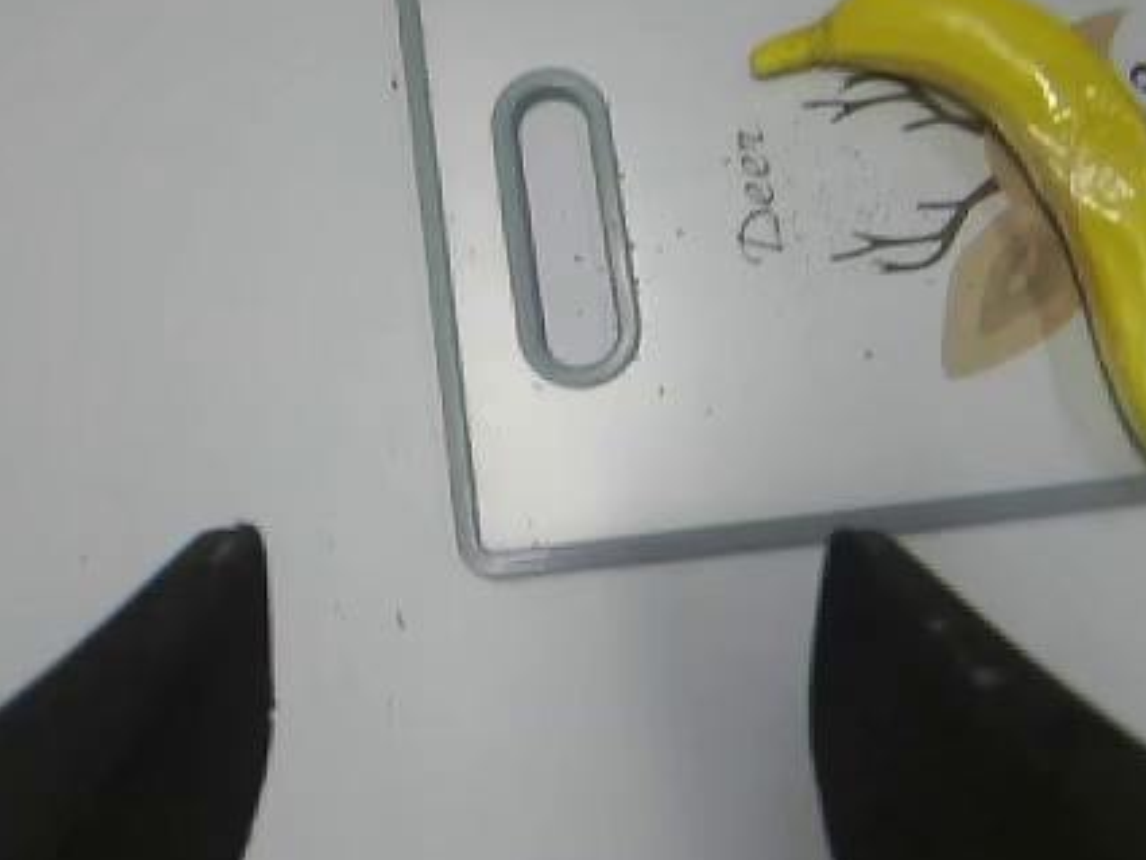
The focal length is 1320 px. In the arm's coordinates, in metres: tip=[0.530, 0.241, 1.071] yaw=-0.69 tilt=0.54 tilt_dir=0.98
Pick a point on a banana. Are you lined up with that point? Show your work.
Banana: pixel (969, 36)
Spot straight below the gripper: (580, 547)
Offset right in the image: about 0.117 m
Offset up in the image: about 0.155 m
Image right, in the arm's axes = (cos(yaw), sin(yaw)) = (cos(-0.69), sin(-0.69)) = (0.771, -0.637)
Image up, in the arm's axes = (-sin(yaw), cos(yaw)) = (0.637, 0.771)
Move = offset right * image right + offset up * image up = 0.117 * (0.771, -0.637) + 0.155 * (0.637, 0.771) = (0.189, 0.045) m
Target = tip + move = (0.530, 0.241) + (0.189, 0.045) = (0.719, 0.286) m
Distance to move = sqrt(0.189^2 + 0.045^2) = 0.194 m
Lined up (within 0.02 m)? 0.194 >= 0.02, so no
